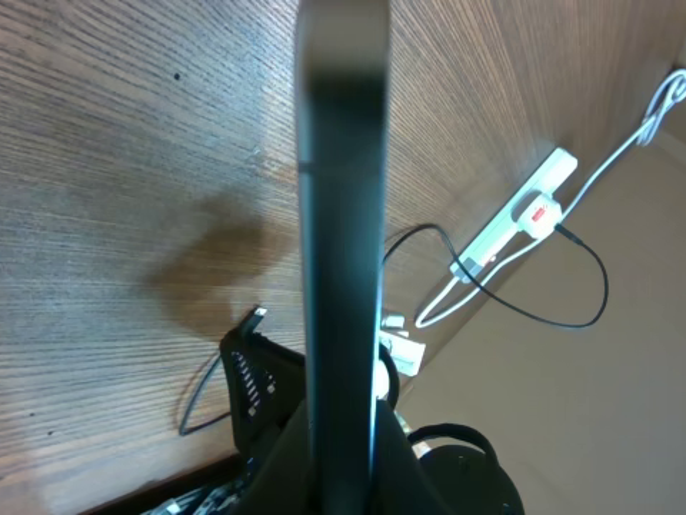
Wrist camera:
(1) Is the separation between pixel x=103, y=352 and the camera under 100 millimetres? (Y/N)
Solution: N
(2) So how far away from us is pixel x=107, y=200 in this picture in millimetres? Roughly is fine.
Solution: The depth is 193 millimetres.
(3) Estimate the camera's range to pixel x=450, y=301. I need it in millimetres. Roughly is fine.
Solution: Around 736 millimetres.
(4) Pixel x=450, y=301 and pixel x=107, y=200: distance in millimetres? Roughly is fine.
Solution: Around 614 millimetres.
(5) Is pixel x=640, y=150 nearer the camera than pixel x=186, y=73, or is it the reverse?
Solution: It's pixel x=186, y=73.
